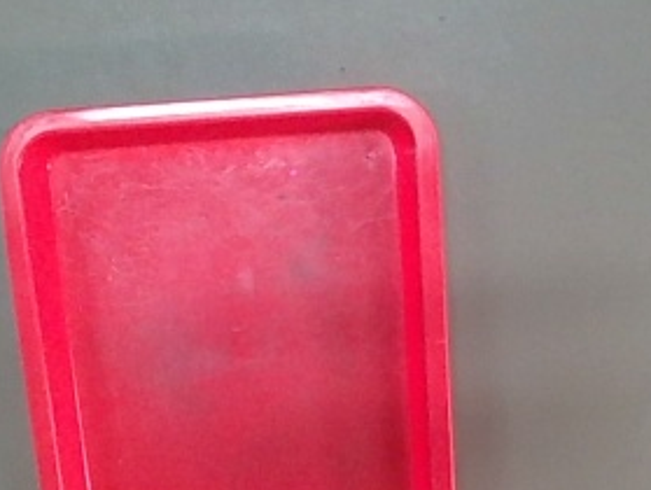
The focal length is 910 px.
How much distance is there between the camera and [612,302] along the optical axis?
0.588 m

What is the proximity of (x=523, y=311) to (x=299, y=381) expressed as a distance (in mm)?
154

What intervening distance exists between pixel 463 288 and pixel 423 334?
0.044m

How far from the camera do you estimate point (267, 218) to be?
57.9cm

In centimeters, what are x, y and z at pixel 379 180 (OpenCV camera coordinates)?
(3.4, -3.9, 57.8)

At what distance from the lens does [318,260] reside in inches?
22.93

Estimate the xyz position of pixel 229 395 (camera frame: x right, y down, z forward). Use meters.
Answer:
(-0.063, 0.100, 0.591)

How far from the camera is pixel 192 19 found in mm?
567

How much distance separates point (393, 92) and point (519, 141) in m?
0.090

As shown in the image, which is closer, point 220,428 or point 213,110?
point 213,110

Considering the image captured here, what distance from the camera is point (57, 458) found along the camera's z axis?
0.565m

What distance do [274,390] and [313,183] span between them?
5.42 inches

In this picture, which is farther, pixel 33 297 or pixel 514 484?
pixel 514 484

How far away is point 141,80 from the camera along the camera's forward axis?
57.0 centimetres

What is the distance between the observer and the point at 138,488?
59.6 centimetres

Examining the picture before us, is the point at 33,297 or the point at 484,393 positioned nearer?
the point at 33,297

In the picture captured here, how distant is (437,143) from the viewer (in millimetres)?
551

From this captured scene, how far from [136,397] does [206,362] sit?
2.06 inches

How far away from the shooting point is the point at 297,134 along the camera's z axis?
1.876 ft

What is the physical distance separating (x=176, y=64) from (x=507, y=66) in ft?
0.672

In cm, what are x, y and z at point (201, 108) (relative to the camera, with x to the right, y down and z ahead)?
(-7.4, -8.1, 55.3)
